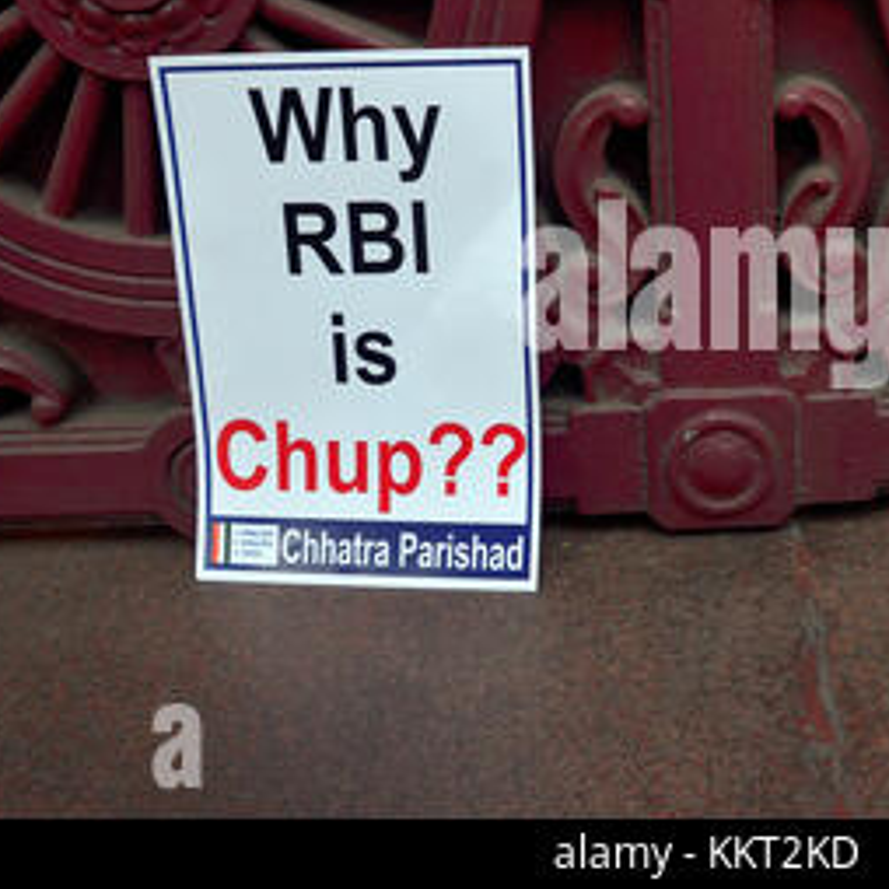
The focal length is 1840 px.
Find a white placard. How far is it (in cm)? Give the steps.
Pixel: (362, 316)
Edges: (327, 57), (390, 582)
Span in the image = √((390 - 327)² + (582 - 57)²) = 529 px
True span ≈ 57.1 cm
Distance from the camera = focal length × true span / span in the image = 1840 × 57.1 / 529 = 198.6 cm
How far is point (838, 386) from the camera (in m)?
2.11
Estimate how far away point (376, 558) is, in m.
2.01
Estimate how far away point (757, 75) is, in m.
2.00
